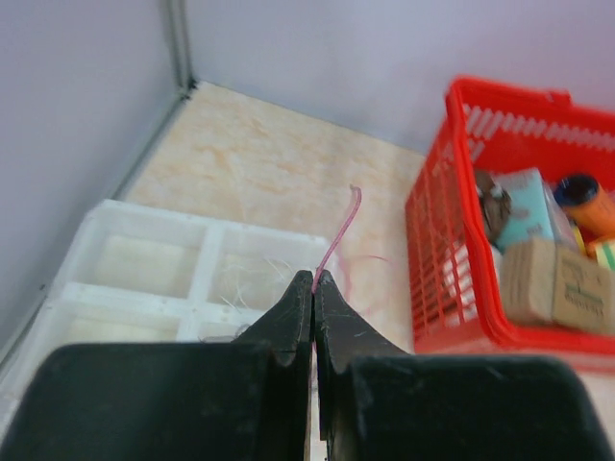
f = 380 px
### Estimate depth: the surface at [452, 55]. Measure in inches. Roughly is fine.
22 inches

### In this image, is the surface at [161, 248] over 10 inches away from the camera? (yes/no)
yes

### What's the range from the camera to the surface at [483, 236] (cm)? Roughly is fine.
34 centimetres

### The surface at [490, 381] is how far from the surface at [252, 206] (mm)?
573 millimetres

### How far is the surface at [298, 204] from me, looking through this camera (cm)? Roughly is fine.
61 centimetres

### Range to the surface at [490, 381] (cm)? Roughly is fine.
3 centimetres

